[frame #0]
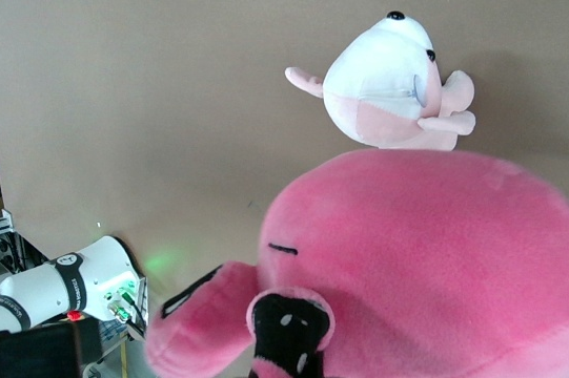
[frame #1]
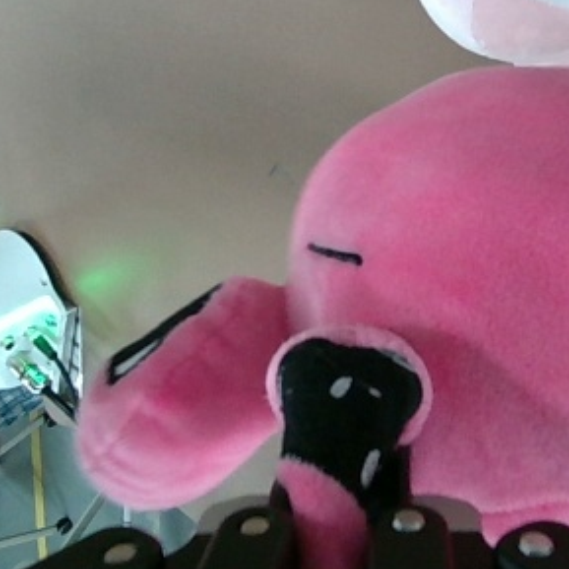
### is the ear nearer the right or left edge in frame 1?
Left

